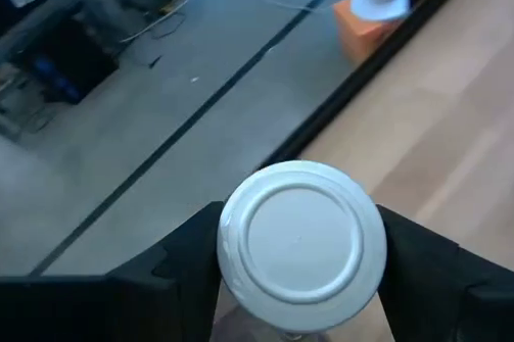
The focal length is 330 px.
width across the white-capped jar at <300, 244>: 4 centimeters
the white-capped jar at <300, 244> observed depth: 8 centimeters
